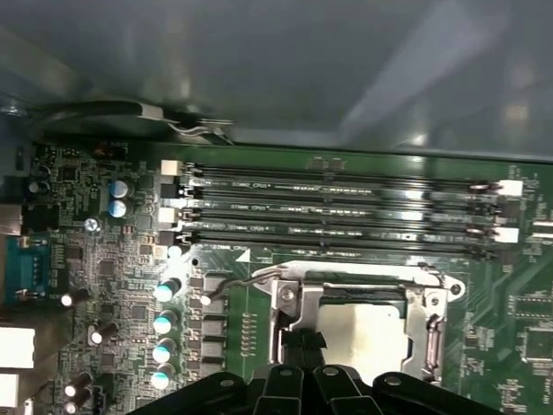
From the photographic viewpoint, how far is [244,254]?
172 millimetres

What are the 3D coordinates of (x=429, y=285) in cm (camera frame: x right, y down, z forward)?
(7.4, 3.8, 17.0)

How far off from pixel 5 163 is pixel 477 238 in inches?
7.67

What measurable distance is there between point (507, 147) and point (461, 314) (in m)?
0.08

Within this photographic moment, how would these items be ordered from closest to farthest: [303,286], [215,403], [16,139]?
[215,403], [16,139], [303,286]

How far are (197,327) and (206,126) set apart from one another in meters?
0.10

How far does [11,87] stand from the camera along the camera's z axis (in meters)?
0.10

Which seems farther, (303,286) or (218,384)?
(303,286)

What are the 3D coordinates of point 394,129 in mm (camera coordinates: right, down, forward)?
(43, -28, 129)

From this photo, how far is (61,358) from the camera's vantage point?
0.17 meters

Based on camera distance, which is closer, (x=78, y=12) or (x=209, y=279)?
(x=78, y=12)

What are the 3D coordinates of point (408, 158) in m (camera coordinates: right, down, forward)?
(0.063, -0.023, 0.169)

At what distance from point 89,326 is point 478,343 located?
0.19 meters

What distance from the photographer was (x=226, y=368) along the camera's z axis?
17.4 cm

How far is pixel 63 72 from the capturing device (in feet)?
0.30

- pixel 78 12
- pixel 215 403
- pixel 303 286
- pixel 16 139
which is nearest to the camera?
pixel 78 12

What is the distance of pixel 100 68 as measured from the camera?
0.09 metres

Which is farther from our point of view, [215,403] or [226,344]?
[226,344]

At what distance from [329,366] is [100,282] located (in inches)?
4.65

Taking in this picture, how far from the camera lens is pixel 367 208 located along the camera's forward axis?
0.17 metres

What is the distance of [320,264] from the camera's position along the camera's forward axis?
0.17 meters

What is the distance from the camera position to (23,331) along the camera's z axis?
14.4cm

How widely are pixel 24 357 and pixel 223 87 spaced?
0.14 meters
